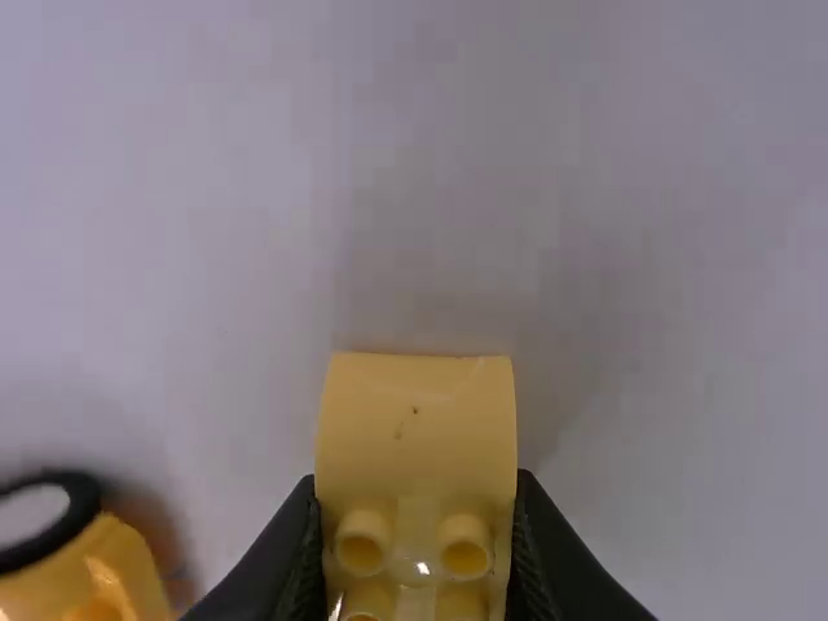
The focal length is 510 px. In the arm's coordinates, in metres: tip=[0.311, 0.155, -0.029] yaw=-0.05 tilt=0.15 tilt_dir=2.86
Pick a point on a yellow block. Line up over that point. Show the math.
Yellow block: pixel (414, 419)
Spot straight below the gripper: (419, 502)
Offset right in the picture ~ 0.000 m
Offset up in the picture ~ 0.023 m
Picture right, in the arm's axes = (cos(yaw), sin(yaw)) = (cos(-0.05), sin(-0.05)) = (0.999, -0.050)
Picture up, in the arm's axes = (-sin(yaw), cos(yaw)) = (0.050, 0.999)
Move = offset right * picture right + offset up * picture up = 0.000 * (0.999, -0.050) + 0.023 * (0.050, 0.999) = (0.001, 0.023) m
New position = tip + move = (0.311, 0.155) + (0.001, 0.023) = (0.312, 0.178) m
Length of the move = sqrt(0.001**2 + 0.023**2) = 0.023 m
Already lined up (within 0.02 m)? 0.023 >= 0.02, so no
